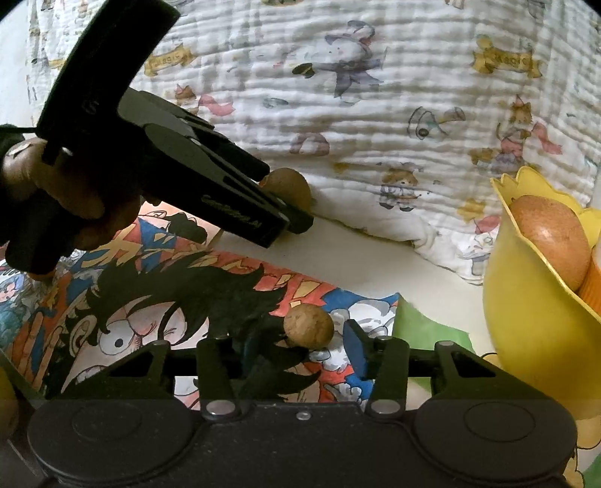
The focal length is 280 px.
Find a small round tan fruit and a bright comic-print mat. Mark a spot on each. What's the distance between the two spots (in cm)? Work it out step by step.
Small round tan fruit: pixel (308, 325), depth ≈ 15.5 cm
Bright comic-print mat: pixel (150, 300), depth ≈ 17.8 cm
Difference across the image ≈ 11.4 cm
Depth difference = 17.8 − 15.5 = 2.3 cm
Distance = √(difference across the image² + depth difference²) = √(11.4² + 2.3²) = 11.6 cm
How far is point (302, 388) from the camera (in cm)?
14.3
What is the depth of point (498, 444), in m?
0.036
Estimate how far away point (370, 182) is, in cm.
25.1
